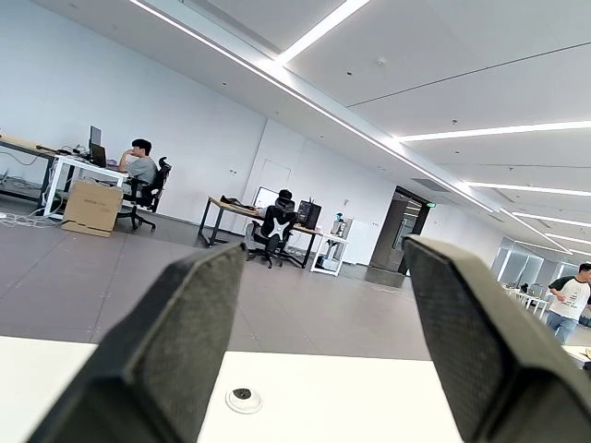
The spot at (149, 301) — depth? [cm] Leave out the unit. 6.0
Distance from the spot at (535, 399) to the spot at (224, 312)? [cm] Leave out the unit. 7.3
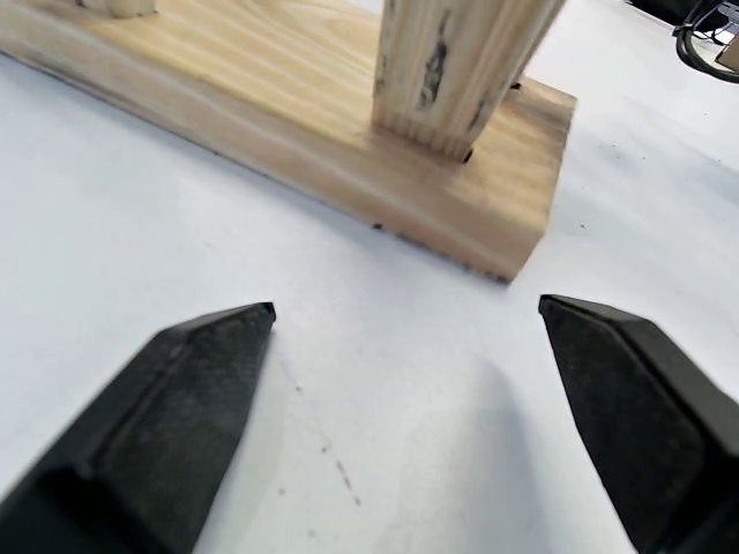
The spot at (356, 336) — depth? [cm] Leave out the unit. 10.6
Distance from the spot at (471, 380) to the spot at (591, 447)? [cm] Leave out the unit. 3.7
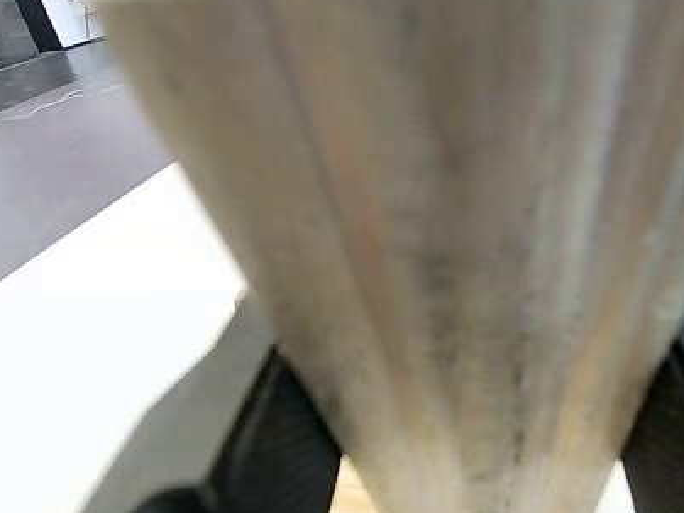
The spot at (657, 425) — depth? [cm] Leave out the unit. 5.9
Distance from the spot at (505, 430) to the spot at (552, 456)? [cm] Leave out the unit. 0.9
